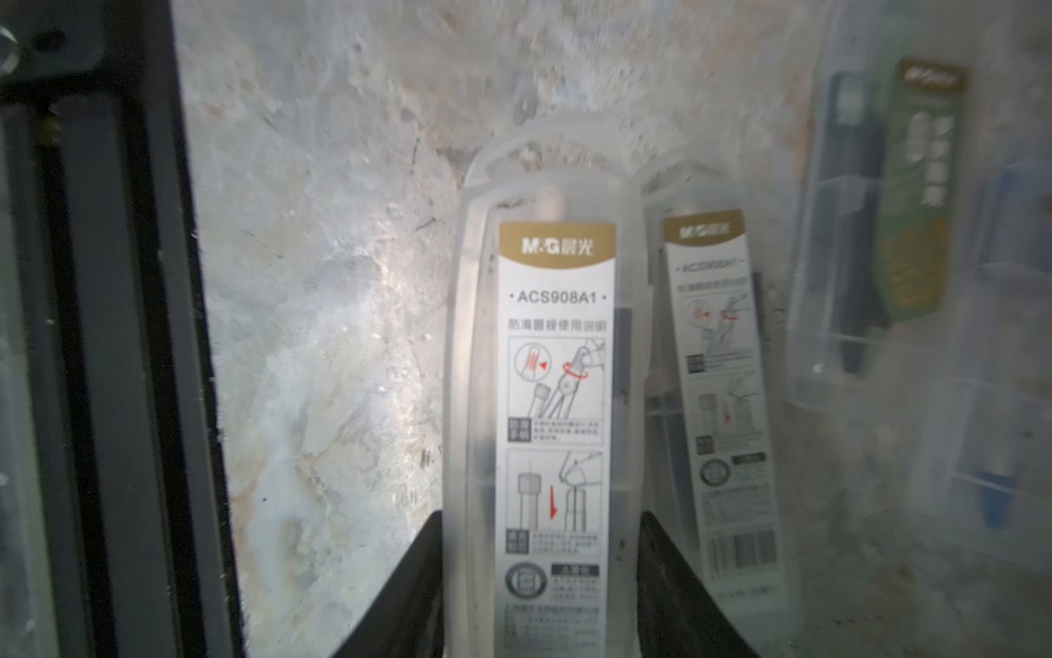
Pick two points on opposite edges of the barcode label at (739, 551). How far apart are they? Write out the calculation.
True size ≈ 2.0 cm
Edges: (709, 556), (776, 546)
Size in the image = √((776 − 709)² + (556 − 546)²) = 68 px
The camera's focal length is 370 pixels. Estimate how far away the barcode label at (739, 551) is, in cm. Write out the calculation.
Depth = focal length × true size / size in the image = 370 × 2.0 / 68 = 10.9 cm
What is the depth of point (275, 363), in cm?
12.5
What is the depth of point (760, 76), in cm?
12.7
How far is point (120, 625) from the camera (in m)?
0.122
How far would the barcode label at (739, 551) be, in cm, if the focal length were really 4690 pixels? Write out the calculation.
Depth = focal length × true size / size in the image = 4690 × 2.0 / 68 = 137.9 cm
